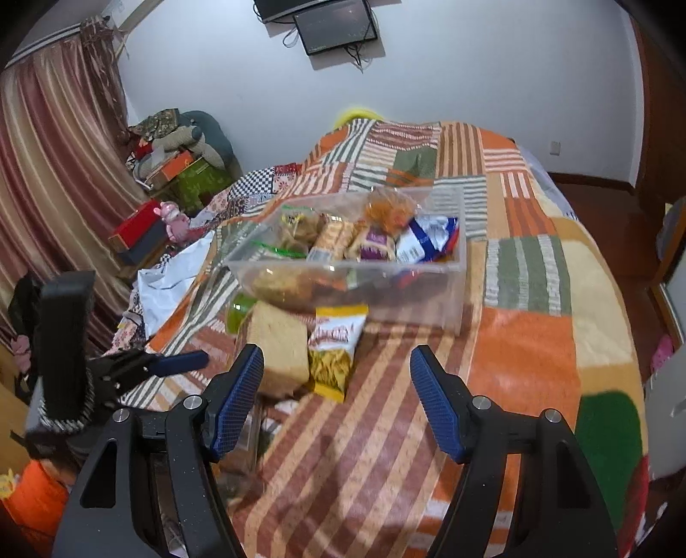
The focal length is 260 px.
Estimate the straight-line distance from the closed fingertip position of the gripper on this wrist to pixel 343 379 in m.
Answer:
0.083

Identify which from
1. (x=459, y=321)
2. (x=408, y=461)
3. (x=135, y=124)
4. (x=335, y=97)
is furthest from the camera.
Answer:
(x=135, y=124)

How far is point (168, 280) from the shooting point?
745 millimetres

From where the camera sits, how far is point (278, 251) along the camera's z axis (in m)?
0.316

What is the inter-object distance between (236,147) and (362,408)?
6.281ft

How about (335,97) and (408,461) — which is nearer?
(408,461)

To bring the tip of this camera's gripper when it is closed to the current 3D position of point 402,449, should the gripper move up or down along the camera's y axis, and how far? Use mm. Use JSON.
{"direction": "down", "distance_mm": 76}

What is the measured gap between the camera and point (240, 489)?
5.73 inches

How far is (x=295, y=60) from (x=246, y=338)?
1.618 metres

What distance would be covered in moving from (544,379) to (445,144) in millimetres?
625

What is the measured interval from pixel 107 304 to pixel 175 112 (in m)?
1.437

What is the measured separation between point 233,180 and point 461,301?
6.315 feet

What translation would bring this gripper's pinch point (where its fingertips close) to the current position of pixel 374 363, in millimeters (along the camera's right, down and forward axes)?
(33, 31, 94)

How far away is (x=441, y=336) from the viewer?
0.751ft

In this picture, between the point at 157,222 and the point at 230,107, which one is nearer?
the point at 157,222

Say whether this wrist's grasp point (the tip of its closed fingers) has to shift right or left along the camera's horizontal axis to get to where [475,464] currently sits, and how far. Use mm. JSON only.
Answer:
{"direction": "right", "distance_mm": 35}

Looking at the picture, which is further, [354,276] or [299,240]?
[299,240]

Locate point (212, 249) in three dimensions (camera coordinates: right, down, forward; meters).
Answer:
(-0.270, -0.079, 0.538)

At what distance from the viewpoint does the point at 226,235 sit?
507mm

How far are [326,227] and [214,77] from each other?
176.1 centimetres

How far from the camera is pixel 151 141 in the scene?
1375 mm

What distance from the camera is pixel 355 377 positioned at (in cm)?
21.3

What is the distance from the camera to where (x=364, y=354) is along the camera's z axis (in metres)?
0.235

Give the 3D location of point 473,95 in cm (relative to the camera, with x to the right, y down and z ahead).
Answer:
(77.4, -106.2, 105.7)

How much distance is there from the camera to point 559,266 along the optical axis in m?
0.211

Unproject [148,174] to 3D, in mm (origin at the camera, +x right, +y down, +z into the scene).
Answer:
(-1236, -733, 1317)

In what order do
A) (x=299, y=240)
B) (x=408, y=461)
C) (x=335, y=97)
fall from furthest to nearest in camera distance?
(x=335, y=97), (x=299, y=240), (x=408, y=461)
